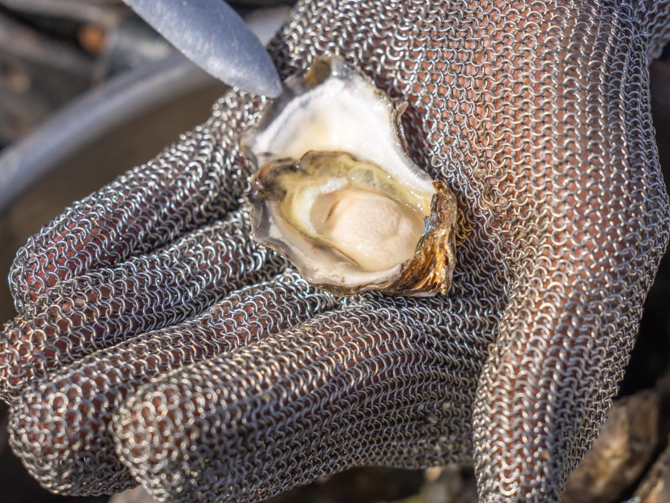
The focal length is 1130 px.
In reality, the rough oyster shell near (348, 189) is 4.6 cm wide.
The photo places the rough oyster shell near (348, 189) at a depth of 31.4 cm.
End to end, the rough oyster shell near (348, 189) spans about 6.6 cm.
